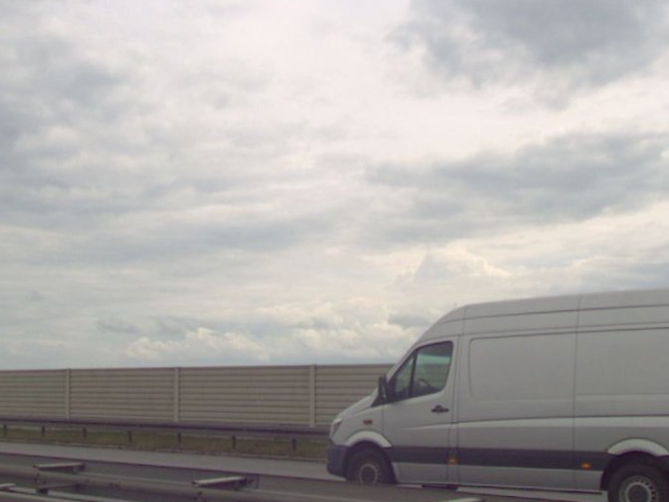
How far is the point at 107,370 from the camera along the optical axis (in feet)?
98.7

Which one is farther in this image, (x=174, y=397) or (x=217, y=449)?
(x=174, y=397)

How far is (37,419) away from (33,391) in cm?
334

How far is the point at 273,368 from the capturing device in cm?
2614

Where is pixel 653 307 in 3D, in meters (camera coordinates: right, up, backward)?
(3.48, -0.64, -11.13)

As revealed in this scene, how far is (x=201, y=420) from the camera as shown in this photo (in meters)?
27.5

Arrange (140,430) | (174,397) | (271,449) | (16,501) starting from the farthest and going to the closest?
(174,397) > (140,430) > (271,449) > (16,501)

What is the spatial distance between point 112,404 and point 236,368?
17.3 feet

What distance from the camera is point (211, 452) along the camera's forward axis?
2475cm

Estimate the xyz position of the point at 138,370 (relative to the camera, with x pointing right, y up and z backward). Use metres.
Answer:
(-5.97, -3.49, -29.30)

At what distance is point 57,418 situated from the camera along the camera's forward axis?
28474mm

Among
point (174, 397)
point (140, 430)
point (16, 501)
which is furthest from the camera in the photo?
point (174, 397)

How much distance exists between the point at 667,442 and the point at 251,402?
55.4 feet

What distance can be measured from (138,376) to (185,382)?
6.43ft

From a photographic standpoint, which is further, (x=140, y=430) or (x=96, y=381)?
(x=96, y=381)

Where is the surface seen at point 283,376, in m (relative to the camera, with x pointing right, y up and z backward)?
(-1.41, -3.24, -25.91)

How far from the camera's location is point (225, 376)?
27067mm

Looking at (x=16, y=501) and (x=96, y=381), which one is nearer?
(x=16, y=501)

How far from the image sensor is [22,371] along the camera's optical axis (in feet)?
107

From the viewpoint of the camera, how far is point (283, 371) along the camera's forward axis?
25.9m

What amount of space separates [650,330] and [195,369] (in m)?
18.5

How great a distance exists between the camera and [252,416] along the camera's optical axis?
26381 millimetres

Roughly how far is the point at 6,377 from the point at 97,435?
20.4 feet
